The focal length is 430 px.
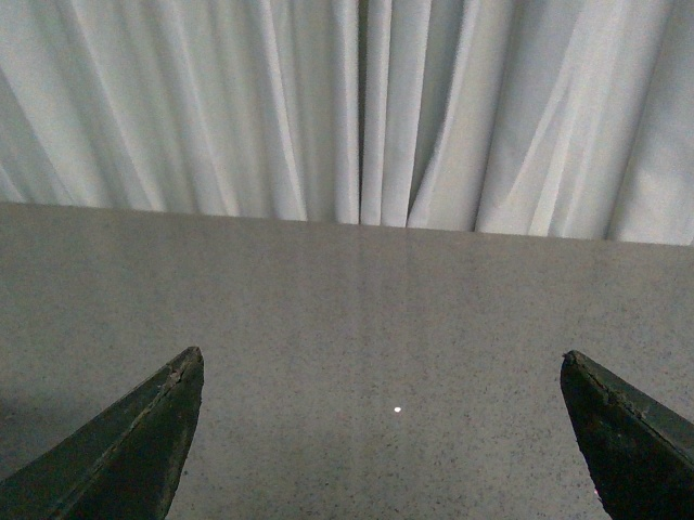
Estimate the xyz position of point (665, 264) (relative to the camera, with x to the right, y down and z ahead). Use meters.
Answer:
(0.414, 0.000, 0.557)

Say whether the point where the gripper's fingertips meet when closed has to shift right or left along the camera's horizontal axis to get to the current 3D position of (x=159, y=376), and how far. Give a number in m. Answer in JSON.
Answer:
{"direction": "left", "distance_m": 0.045}

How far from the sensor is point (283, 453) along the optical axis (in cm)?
34.5

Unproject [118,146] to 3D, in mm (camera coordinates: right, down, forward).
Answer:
(-363, -188, 680)

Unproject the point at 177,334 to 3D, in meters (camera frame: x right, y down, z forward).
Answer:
(-0.187, 0.076, 0.472)

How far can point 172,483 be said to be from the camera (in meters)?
0.086

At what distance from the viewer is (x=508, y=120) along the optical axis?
0.539m

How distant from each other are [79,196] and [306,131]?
444 millimetres

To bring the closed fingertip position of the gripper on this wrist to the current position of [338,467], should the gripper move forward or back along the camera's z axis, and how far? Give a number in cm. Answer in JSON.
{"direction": "forward", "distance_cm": 23.4}

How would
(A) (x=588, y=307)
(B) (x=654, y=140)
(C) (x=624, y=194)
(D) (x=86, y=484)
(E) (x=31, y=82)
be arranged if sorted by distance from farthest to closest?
(E) (x=31, y=82) > (C) (x=624, y=194) > (B) (x=654, y=140) > (A) (x=588, y=307) > (D) (x=86, y=484)

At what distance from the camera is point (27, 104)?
2.163 ft

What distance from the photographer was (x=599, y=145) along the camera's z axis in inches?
21.90

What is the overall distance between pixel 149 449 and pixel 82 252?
0.659m

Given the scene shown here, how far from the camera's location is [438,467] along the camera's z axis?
0.332m

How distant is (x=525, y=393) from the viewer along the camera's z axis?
0.388 meters

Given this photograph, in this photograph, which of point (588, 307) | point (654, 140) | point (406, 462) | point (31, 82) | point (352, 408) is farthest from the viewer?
point (31, 82)

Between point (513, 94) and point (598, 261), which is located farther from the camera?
point (598, 261)

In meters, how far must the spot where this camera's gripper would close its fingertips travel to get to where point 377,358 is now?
0.341

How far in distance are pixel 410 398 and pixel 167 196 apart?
56.4 cm

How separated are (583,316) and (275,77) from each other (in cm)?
47.7

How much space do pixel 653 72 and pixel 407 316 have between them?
1.334ft

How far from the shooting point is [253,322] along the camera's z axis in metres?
0.487

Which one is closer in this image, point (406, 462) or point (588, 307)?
point (406, 462)

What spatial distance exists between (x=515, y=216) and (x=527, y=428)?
0.335 meters

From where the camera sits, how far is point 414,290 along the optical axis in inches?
20.83

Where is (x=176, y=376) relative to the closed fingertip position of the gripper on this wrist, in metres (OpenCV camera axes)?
(-0.042, 0.000, -0.015)

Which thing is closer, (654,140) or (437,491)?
(437,491)
